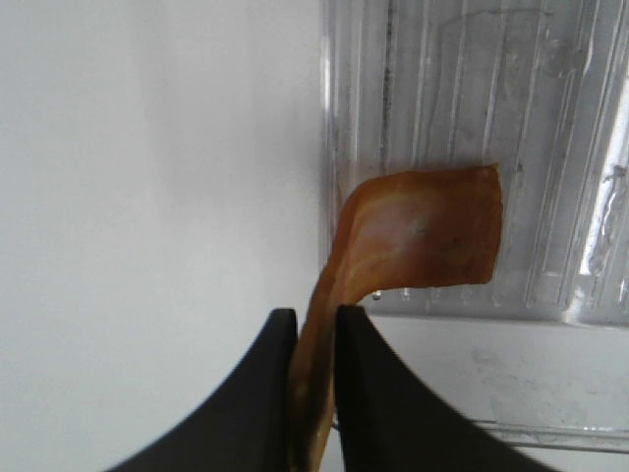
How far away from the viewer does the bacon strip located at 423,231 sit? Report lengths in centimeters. Approximately 16.4 centimeters
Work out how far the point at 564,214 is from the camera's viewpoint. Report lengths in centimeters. Approximately 16.3 centimeters
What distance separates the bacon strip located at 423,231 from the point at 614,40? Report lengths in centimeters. Approximately 7.8 centimeters
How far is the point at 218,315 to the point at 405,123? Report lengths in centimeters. Approximately 10.2 centimeters
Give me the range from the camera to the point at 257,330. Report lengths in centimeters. Approximately 19.2 centimeters
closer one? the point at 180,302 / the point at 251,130 The point at 251,130
